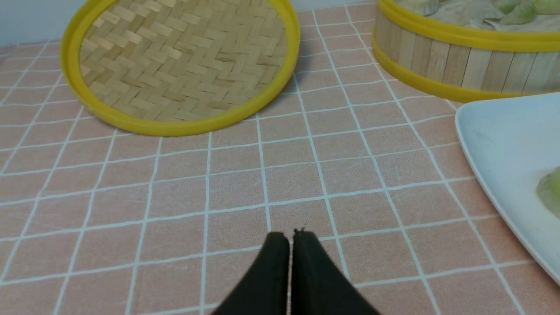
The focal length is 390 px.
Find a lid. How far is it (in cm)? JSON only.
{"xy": [179, 65], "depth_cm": 45.4}
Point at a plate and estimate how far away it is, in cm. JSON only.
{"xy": [503, 140], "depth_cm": 33.5}
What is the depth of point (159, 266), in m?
0.276
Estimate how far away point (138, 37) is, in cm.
46.9
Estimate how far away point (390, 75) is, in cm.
44.0
